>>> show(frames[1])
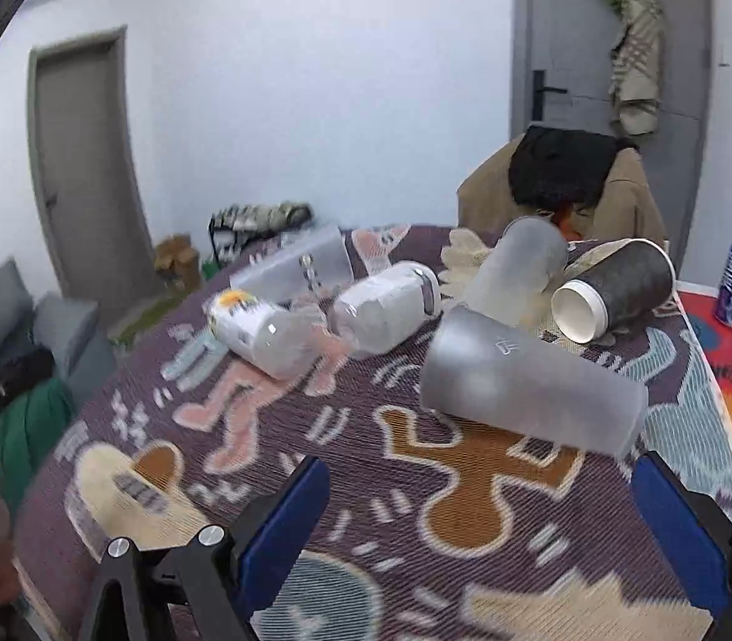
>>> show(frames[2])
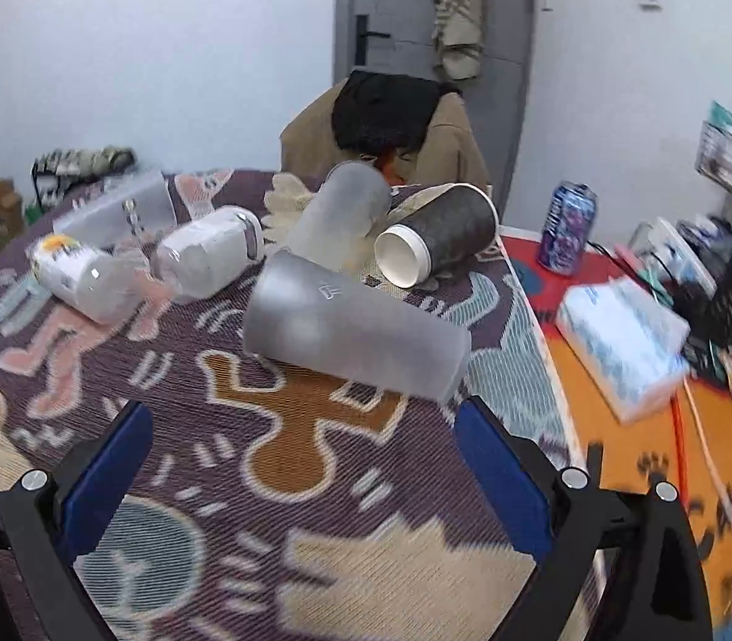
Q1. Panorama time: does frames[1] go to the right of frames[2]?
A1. no

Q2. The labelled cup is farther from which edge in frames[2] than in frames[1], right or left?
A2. right

